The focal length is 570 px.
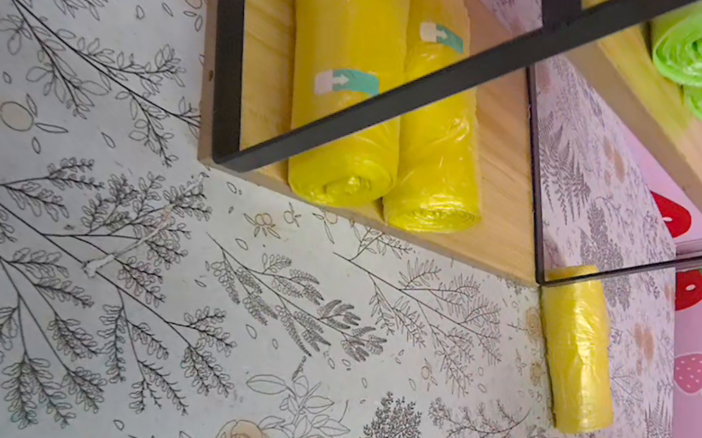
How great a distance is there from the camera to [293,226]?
30.0cm

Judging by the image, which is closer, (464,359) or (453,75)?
(453,75)

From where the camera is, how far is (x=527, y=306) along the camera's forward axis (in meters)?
0.44

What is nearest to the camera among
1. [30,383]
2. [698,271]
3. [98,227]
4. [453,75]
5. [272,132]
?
[453,75]

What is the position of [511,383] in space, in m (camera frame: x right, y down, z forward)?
(0.118, 0.115, 0.404)

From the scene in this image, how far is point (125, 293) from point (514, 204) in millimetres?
293

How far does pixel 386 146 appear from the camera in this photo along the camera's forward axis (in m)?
0.27

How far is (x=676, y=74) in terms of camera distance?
20.8 cm

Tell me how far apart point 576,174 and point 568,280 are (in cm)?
15.8

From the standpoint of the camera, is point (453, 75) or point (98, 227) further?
point (98, 227)

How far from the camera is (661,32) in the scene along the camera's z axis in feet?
0.64

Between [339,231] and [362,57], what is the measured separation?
0.281ft

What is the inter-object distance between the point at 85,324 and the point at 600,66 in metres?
0.19

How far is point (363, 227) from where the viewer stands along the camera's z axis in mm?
331

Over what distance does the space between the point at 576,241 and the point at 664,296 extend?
283mm

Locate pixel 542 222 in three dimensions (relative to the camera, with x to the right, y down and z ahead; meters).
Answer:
(0.170, 0.003, 0.489)

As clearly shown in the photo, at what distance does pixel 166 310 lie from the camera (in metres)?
0.25

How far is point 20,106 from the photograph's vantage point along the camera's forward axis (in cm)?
23.4

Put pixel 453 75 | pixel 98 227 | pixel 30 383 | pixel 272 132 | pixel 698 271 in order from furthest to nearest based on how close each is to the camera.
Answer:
pixel 698 271
pixel 272 132
pixel 98 227
pixel 30 383
pixel 453 75

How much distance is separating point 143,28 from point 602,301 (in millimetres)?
357

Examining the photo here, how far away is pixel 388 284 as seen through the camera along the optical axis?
334 millimetres

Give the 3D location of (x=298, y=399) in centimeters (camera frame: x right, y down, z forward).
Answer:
(-2.3, 8.0, 27.6)
